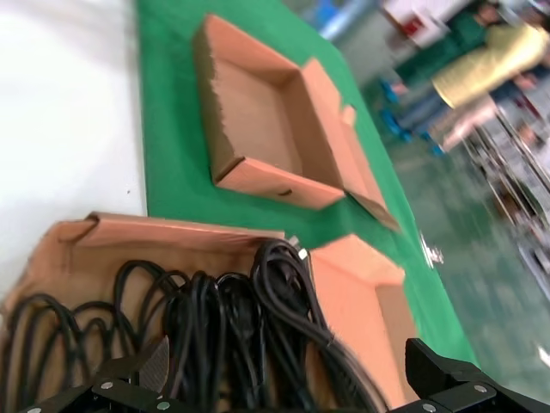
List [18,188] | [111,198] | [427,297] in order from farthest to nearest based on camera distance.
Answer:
[427,297]
[111,198]
[18,188]

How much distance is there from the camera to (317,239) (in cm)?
44.6

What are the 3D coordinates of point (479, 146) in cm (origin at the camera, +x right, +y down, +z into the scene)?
(274.0, -82.8, 451.6)

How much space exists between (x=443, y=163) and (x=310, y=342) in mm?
4131

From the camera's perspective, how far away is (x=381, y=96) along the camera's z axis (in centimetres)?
370.3

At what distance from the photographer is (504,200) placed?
13.923 feet

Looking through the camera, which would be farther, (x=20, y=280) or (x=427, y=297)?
(x=427, y=297)

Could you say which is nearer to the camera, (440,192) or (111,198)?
(111,198)

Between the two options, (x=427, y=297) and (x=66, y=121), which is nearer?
(x=66, y=121)

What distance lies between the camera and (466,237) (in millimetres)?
3154

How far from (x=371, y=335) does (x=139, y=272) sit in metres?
0.286

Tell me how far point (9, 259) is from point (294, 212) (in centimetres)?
29.9

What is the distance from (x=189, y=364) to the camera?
0.759 feet

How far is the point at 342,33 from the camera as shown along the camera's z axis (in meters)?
4.178

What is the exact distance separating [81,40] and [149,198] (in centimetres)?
19.3

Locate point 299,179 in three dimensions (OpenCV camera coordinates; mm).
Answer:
(26, -33, 389)

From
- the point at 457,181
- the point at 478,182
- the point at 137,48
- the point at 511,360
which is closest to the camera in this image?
the point at 137,48

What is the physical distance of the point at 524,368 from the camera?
98.23 inches

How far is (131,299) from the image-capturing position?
9.93 inches

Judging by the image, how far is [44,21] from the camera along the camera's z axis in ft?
1.080

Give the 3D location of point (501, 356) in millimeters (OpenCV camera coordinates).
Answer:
(1579, 1044, 2337)

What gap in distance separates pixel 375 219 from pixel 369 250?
193 mm

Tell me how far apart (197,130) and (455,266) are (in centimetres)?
274.7
